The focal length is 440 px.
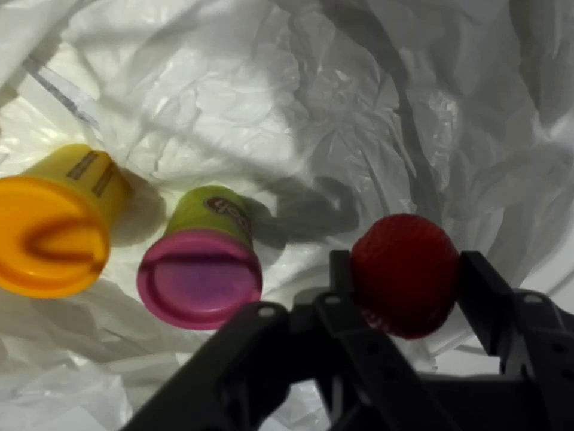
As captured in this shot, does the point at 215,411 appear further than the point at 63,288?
No

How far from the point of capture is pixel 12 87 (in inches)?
7.47

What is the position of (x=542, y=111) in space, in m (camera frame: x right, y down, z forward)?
(0.104, -0.043, 0.171)

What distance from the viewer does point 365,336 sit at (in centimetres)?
9.9

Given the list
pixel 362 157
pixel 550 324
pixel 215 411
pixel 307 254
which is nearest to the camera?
pixel 215 411

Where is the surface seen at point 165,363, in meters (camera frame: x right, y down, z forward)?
(-0.064, 0.079, 0.241)

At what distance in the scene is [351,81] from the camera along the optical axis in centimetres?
19.2

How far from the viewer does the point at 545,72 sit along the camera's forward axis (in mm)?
159

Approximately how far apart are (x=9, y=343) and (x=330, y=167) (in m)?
0.153

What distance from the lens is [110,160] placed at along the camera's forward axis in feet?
0.672

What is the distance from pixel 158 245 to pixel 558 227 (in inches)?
8.84

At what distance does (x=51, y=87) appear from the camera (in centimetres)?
19.2

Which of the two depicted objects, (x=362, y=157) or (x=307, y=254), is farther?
(x=307, y=254)

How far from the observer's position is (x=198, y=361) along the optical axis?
10.0 centimetres

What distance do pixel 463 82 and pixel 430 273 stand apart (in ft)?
0.276

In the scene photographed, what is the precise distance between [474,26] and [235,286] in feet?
0.445

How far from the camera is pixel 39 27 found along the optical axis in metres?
0.169

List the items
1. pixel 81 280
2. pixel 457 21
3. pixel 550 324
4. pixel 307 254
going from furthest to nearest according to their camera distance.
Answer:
pixel 307 254 > pixel 81 280 > pixel 457 21 > pixel 550 324

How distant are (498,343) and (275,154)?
5.01 inches

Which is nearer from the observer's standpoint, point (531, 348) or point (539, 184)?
point (531, 348)

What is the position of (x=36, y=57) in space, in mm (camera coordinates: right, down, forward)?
(-99, -63, 184)

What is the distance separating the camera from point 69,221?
168 millimetres

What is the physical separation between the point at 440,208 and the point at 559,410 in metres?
0.148
